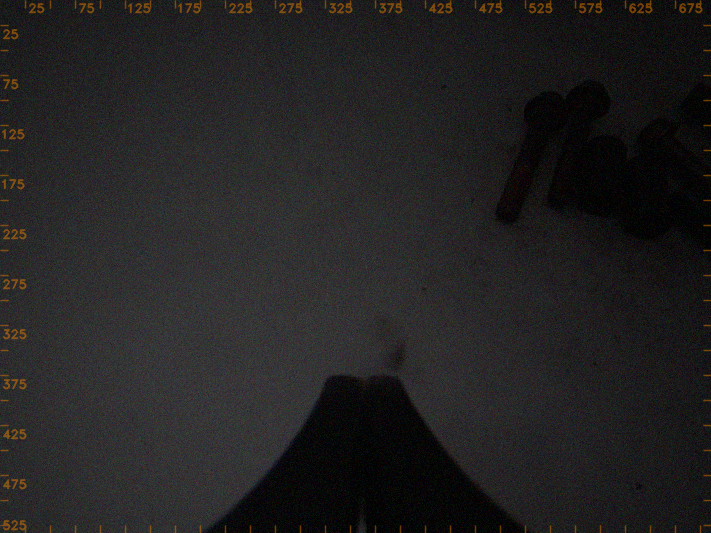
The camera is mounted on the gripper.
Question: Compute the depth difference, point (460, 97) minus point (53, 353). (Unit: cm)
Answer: ~10.5 centimetres.

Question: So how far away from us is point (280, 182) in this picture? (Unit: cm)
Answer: ~25.7 centimetres.

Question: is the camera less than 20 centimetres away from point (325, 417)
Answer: Yes.

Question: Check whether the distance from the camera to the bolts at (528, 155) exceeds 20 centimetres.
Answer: Yes.

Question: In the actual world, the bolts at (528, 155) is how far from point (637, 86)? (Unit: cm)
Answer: ~10.4 centimetres.

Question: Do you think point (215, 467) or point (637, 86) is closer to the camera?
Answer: Point (215, 467).

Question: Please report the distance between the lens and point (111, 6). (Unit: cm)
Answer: ~30.9 centimetres.

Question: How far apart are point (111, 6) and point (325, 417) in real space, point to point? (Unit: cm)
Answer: ~28.5 centimetres.

